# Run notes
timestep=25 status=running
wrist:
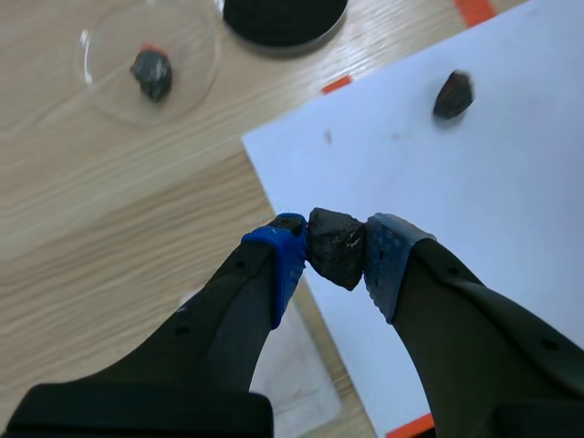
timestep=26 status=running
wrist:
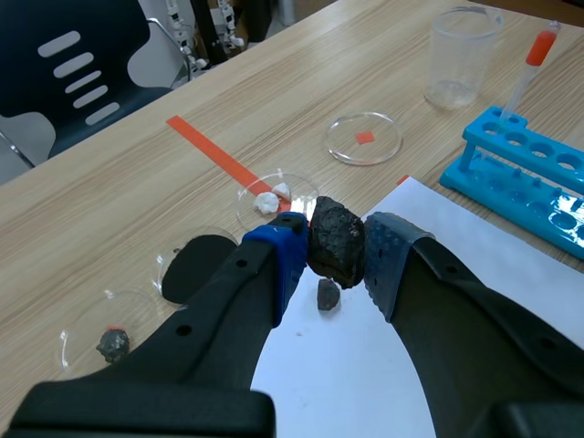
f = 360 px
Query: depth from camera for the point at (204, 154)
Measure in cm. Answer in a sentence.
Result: It's roughly 44.0 cm from the lens.
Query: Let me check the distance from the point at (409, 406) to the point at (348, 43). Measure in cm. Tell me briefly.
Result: ~51.2 cm
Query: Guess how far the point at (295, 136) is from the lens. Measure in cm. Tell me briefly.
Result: 43.9 cm or so.
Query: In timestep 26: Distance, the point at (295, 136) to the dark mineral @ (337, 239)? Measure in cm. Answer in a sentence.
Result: They're about 31.5 cm apart.
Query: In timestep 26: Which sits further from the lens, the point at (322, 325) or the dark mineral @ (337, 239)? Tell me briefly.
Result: The point at (322, 325).
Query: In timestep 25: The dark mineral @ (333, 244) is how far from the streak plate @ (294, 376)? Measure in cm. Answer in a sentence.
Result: They're about 10.1 cm apart.
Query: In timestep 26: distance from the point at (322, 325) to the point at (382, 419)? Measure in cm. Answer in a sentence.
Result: They're about 8.0 cm apart.
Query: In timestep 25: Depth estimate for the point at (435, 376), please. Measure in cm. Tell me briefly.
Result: 10.3 cm from the camera.
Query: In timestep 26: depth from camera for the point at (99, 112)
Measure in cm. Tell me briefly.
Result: 98.3 cm from the camera.
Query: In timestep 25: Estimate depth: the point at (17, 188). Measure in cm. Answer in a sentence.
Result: Its depth is about 22.7 cm.
